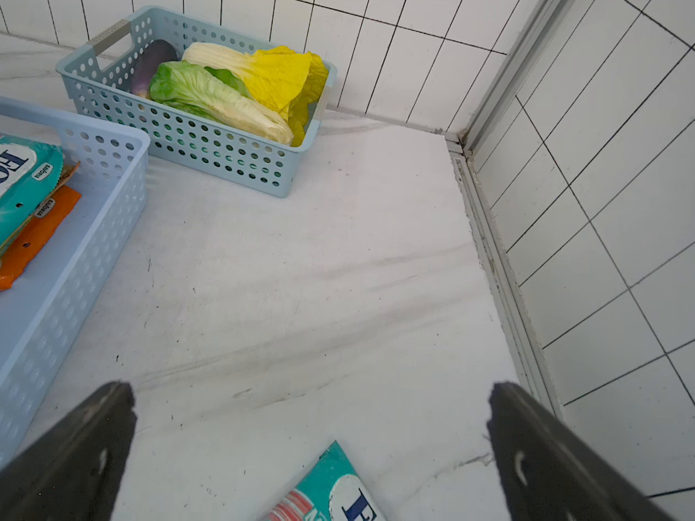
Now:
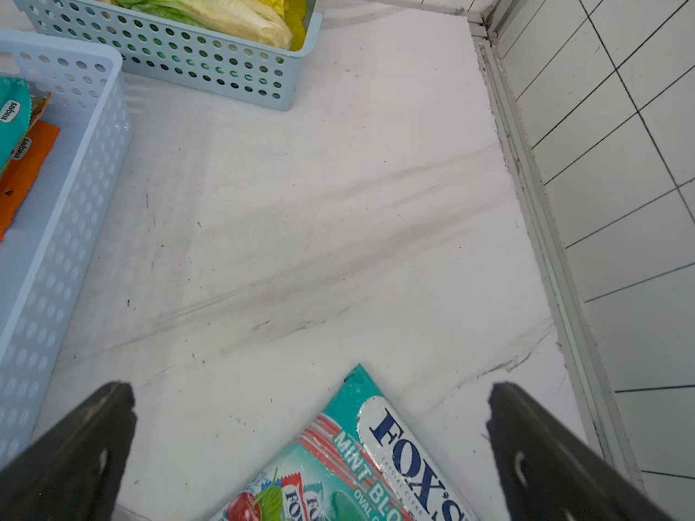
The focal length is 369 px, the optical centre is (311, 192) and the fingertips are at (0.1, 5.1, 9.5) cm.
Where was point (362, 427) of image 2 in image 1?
[334, 506]
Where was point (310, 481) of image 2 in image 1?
out of view
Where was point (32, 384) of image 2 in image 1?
[14, 425]
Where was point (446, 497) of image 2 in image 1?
out of view
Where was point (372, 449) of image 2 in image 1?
out of view
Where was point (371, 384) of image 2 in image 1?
[345, 461]
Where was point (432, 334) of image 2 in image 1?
[409, 418]
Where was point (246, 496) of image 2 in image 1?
out of view
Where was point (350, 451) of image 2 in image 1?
out of view
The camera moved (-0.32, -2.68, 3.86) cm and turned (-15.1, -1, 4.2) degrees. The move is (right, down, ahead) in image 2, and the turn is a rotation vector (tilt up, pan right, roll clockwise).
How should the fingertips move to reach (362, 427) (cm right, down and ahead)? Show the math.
Same point in image 1: (334, 506)
Lens distortion: small
Without the rotation = (334, 506) rotated by (15.1, 1, -4.2) degrees = (353, 365)
Parallax in y = 365 - 427 = -62 px
Pixels from centre = 365 - 192 = 173 px
Depth = (focal length * move down - pixels from centre * move ahead) / parallax = (369 * (-2.68) - 173 * 3.86) / (-62) = (-988.92 - 667.78) / (-62) = -1656.7 / (-62) = 26.7 cm
Right of the camera ~ 3.7 cm
Down from the camera ~ 15.9 cm
From the fingertips = (right, down, depth) - fingertips = (3.7, 15.9, 26.7) - (0.1, 5.1, 9.5) = (3.6, 10.8, 17.2) cm
Between the fingers? no
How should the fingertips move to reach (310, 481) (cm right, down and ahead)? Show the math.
Same point in image 1: out of view, so can't triangulate
Estimated depth ~ 24.4 cm
Right of the camera ~ 0.0 cm
Down from the camera ~ 17.9 cm
From the fingertips = (right, down, depth) - fingertips = (0.0, 17.9, 24.4) - (0.1, 5.1, 9.5) = (-0.1, 12.8, 14.9) cm
Between the fingers? no
